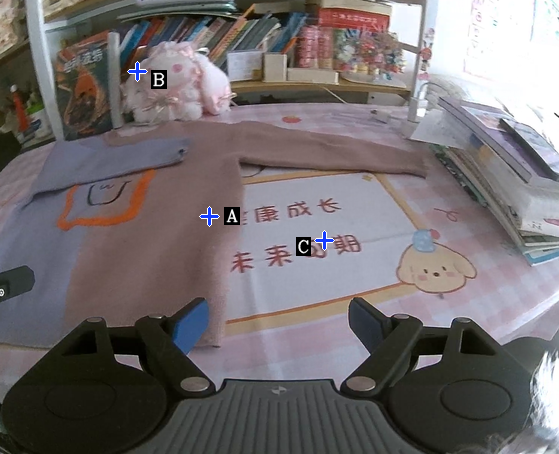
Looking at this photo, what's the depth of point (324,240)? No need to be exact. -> Close to 29 cm.
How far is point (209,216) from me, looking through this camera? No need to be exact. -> Looks like 30 cm.
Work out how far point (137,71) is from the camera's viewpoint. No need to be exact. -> 47 cm from the camera.
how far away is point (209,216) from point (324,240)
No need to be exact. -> It's about 13 cm.
